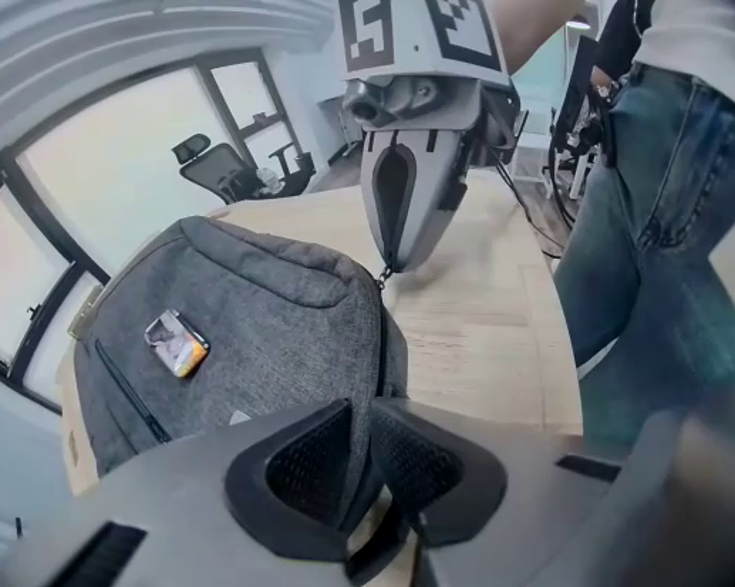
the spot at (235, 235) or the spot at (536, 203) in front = the spot at (235, 235)
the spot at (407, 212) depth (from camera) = 14.4 cm
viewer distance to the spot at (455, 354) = 16.1 cm
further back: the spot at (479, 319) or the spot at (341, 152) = the spot at (341, 152)
